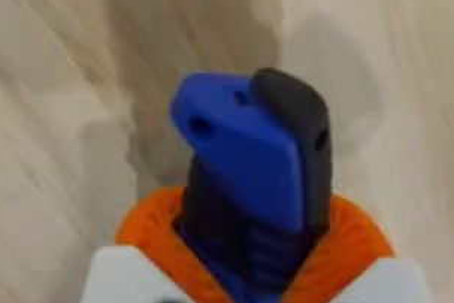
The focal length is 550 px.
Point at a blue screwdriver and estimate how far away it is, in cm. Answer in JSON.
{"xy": [242, 160], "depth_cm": 15.4}
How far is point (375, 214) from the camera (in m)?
0.31
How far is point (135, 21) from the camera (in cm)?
21.9
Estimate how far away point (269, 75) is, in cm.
16.0
